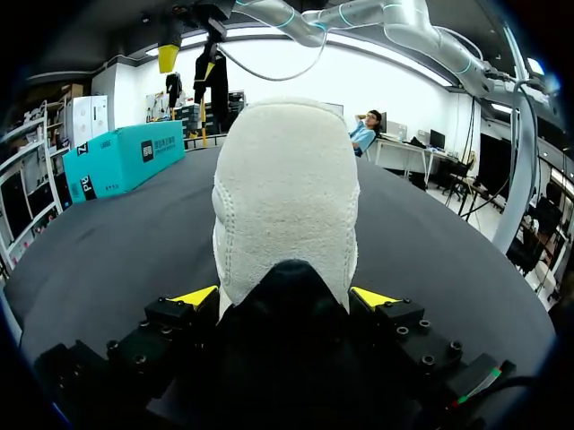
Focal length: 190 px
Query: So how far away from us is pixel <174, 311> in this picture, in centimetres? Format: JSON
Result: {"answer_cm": 6.1}
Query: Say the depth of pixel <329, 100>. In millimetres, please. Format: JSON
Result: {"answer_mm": 2705}
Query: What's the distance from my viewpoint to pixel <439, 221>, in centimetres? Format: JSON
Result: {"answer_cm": 22.9}
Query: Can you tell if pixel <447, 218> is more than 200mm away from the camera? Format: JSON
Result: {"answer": true}
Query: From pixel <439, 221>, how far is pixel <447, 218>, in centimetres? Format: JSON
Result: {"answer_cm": 3.6}
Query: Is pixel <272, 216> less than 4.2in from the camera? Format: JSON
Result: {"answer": true}
